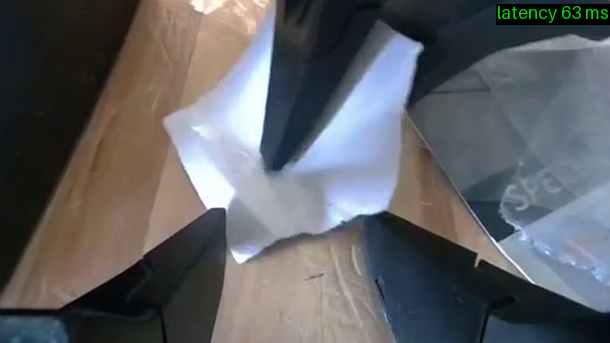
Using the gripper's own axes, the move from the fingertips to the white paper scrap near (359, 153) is 0.7 inches to the right, 0.7 inches up and 0.4 inches forward.
